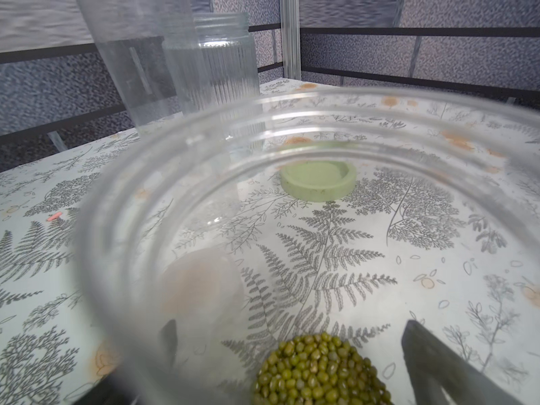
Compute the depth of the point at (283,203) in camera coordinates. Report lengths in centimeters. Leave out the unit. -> 21.7
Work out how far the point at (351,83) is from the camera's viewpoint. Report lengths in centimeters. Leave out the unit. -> 58.0
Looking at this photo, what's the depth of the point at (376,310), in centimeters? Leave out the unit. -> 13.3
